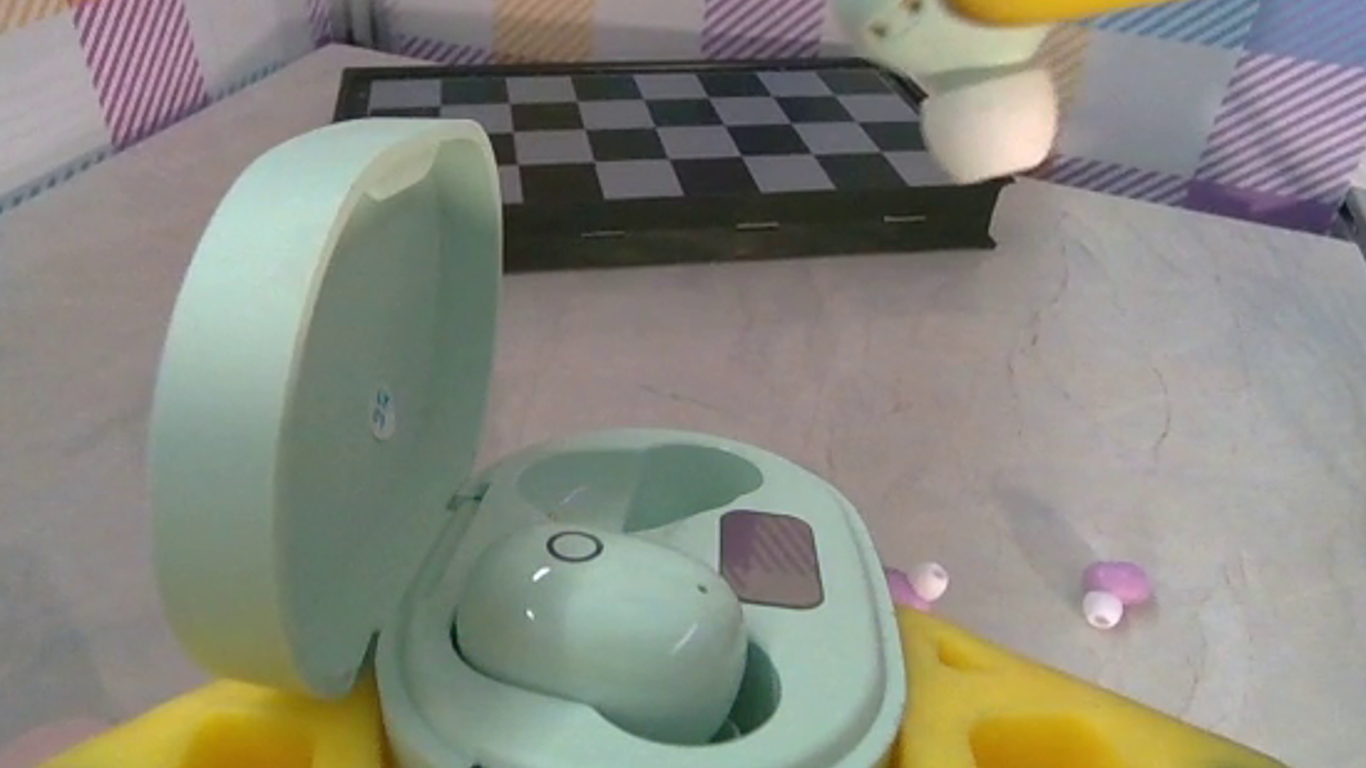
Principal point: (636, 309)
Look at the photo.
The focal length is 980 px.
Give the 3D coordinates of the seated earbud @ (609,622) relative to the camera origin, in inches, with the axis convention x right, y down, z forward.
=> [-0.1, 0.8, 2.5]
